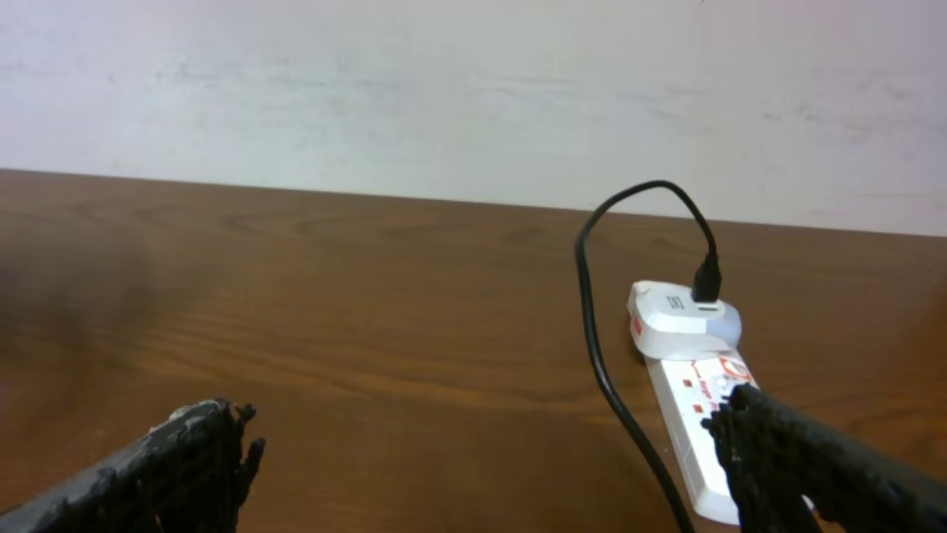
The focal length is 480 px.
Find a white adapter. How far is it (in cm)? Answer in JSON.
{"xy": [685, 332], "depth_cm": 31.8}
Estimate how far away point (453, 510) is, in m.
0.26
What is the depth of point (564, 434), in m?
0.30
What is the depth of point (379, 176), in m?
0.63
